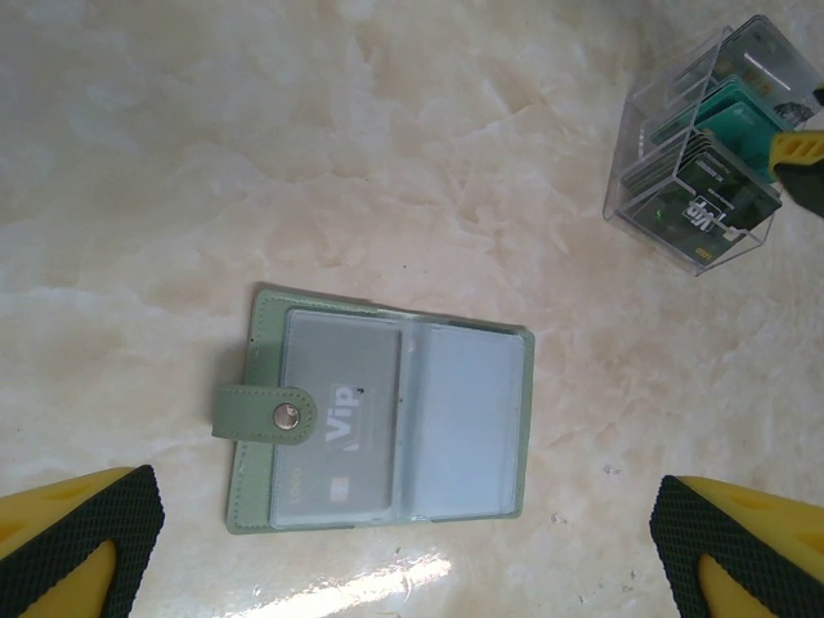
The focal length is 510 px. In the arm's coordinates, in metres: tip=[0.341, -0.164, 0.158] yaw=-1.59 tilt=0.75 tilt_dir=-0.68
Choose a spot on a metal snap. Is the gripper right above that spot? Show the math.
Metal snap: pixel (289, 416)
Where the gripper would land: (252, 429)
Offset right in the image ~ 0.014 m
Offset up in the image ~ 0.005 m
Image right, in the arm's axes = (cos(yaw), sin(yaw)) = (cos(-1.59), sin(-1.59)) = (-0.019, -1.000)
Image up, in the arm's axes = (-sin(yaw), cos(yaw)) = (1.000, -0.019)
Move = offset right * image right + offset up * image up = 0.014 * (-0.019, -1.000) + 0.005 * (1.000, -0.019) = (0.005, -0.014) m
Goal = tip + move = (0.341, -0.164) + (0.005, -0.014) = (0.346, -0.178) m
Length of the move = sqrt(0.005**2 + (-0.014)**2) = 0.015 m
Lined up (within 0.02 m)? 0.015 < 0.02, so yes
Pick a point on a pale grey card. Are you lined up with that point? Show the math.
Pale grey card: pixel (337, 431)
Where the gripper would land: (252, 429)
Offset right in the image ~ 0.043 m
Offset up in the image ~ -0.004 m
Image right, in the arm's axes = (cos(yaw), sin(yaw)) = (cos(-1.59), sin(-1.59)) = (-0.019, -1.000)
Image up, in the arm's axes = (-sin(yaw), cos(yaw)) = (1.000, -0.019)
Move = offset right * image right + offset up * image up = 0.043 * (-0.019, -1.000) + (-0.004) * (1.000, -0.019) = (-0.005, -0.043) m
Goal = tip + move = (0.341, -0.164) + (-0.005, -0.043) = (0.336, -0.207) m
Length of the move = sqrt((-0.005)**2 + (-0.043)**2) = 0.043 m
Lined up (within 0.02 m)? 0.043 >= 0.02, so no
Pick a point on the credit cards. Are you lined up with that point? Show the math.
Credit cards: pixel (734, 122)
Where the gripper would land: (252, 429)
Offset right in the image ~ 0.274 m
Offset up in the image ~ 0.177 m
Image right, in the arm's axes = (cos(yaw), sin(yaw)) = (cos(-1.59), sin(-1.59)) = (-0.019, -1.000)
Image up, in the arm's axes = (-sin(yaw), cos(yaw)) = (1.000, -0.019)
Move = offset right * image right + offset up * image up = 0.274 * (-0.019, -1.000) + 0.177 * (1.000, -0.019) = (0.172, -0.277) m
Goal = tip + move = (0.341, -0.164) + (0.172, -0.277) = (0.513, -0.441) m
Length of the move = sqrt(0.172**2 + (-0.277)**2) = 0.326 m
Lined up (within 0.02 m)? 0.326 >= 0.02, so no
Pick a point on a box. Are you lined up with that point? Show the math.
Box: pixel (644, 193)
Where the gripper would land: (252, 429)
Offset right in the image ~ 0.232 m
Offset up in the image ~ 0.134 m
Image right, in the arm's axes = (cos(yaw), sin(yaw)) = (cos(-1.59), sin(-1.59)) = (-0.019, -1.000)
Image up, in the arm's axes = (-sin(yaw), cos(yaw)) = (1.000, -0.019)
Move = offset right * image right + offset up * image up = 0.232 * (-0.019, -1.000) + 0.134 * (1.000, -0.019) = (0.130, -0.235) m
Goal = tip + move = (0.341, -0.164) + (0.130, -0.235) = (0.471, -0.399) m
Length of the move = sqrt(0.130**2 + (-0.235)**2) = 0.269 m
Lined up (within 0.02 m)? 0.269 >= 0.02, so no
